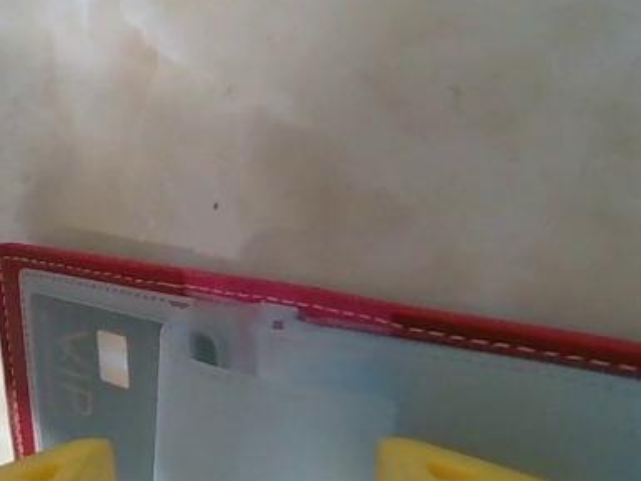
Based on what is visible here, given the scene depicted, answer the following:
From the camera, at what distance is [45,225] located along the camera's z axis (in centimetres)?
14.6

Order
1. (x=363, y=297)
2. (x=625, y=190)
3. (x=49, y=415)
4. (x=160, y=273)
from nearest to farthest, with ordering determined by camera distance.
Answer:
(x=625, y=190), (x=363, y=297), (x=160, y=273), (x=49, y=415)

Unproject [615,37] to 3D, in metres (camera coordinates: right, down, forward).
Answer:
(0.035, -0.025, 0.083)

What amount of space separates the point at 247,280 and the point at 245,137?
2.6cm

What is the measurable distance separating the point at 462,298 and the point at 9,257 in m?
0.110

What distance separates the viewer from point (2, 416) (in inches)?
6.73

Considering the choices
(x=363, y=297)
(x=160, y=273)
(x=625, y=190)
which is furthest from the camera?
(x=160, y=273)

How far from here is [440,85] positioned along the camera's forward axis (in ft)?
0.310

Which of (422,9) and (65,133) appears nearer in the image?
(422,9)

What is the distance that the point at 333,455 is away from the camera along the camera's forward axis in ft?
0.342

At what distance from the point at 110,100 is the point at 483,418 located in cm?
9.0

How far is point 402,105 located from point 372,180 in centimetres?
1.2

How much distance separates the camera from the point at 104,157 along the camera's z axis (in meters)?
0.132

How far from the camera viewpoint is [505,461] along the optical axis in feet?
0.315

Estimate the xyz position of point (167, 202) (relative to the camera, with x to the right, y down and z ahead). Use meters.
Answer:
(-0.030, -0.007, 0.125)

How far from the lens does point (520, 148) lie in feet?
0.298

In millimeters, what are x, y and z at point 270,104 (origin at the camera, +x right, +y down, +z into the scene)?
(-9, -23, 109)

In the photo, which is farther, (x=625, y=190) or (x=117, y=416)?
(x=117, y=416)

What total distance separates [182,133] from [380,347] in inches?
2.09

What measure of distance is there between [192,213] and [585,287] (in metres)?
0.068

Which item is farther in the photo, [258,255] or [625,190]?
[258,255]

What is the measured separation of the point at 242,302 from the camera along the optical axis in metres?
0.117

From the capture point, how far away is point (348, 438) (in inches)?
4.08
